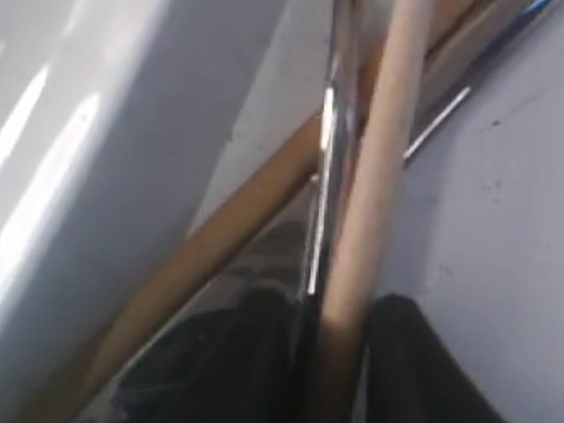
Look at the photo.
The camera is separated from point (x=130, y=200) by 13.5 cm.
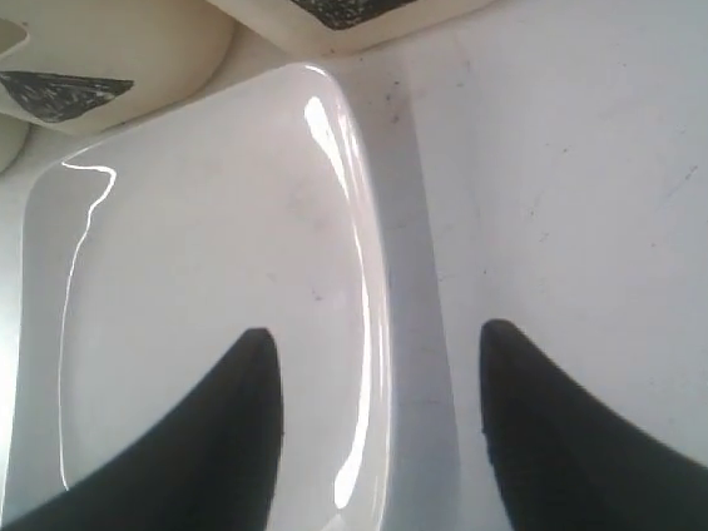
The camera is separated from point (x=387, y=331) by 26.1 cm.
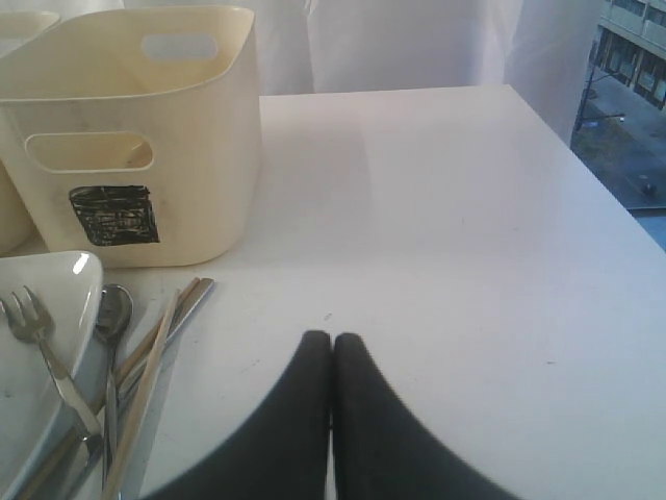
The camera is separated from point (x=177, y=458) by 26.5 cm.
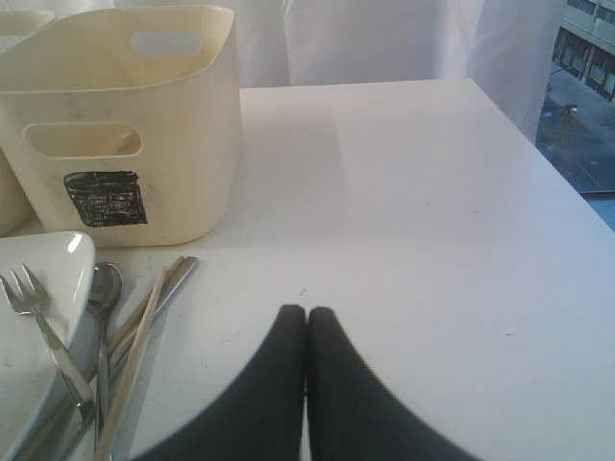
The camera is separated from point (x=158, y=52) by 52.4 cm.
